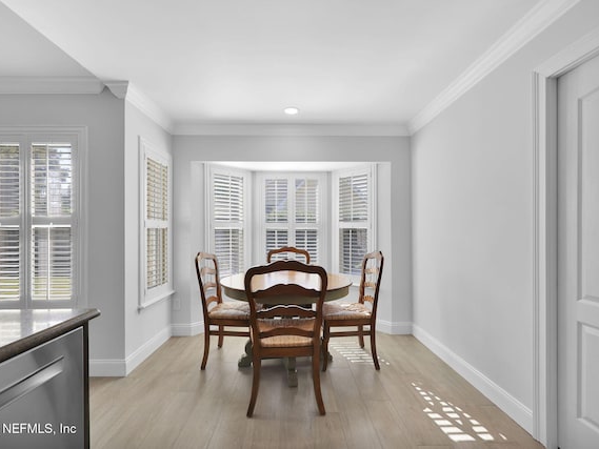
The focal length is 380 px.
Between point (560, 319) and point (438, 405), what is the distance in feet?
3.33

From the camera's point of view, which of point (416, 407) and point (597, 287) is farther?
point (416, 407)

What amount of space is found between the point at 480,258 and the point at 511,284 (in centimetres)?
41

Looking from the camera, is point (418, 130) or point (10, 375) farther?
point (418, 130)

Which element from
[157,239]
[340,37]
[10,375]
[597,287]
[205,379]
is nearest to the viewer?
[10,375]

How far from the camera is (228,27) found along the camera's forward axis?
7.54ft

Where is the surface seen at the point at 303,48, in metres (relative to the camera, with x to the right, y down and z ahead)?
(0.03, -1.19, 2.57)

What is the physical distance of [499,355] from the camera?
2.59m

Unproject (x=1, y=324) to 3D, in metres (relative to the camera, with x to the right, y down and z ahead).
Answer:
(-1.00, 0.34, 1.27)

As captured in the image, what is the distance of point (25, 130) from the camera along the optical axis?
3.17m

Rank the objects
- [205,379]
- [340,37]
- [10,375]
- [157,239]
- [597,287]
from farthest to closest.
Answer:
[157,239] > [205,379] > [340,37] > [597,287] > [10,375]

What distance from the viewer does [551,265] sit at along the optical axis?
212 cm

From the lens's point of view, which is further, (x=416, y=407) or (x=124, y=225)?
(x=124, y=225)

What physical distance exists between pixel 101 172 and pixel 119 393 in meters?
1.76

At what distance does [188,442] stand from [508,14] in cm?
304

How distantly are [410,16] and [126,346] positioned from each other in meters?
3.23

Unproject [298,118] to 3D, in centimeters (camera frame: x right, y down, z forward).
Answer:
(-1, -116, 416)

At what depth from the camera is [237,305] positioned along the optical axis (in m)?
3.53

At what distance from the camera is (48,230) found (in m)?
3.16

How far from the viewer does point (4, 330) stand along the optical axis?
46.8 inches

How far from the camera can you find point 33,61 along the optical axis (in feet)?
9.39

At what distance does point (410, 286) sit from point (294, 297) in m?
2.34

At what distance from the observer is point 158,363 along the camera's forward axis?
345 cm
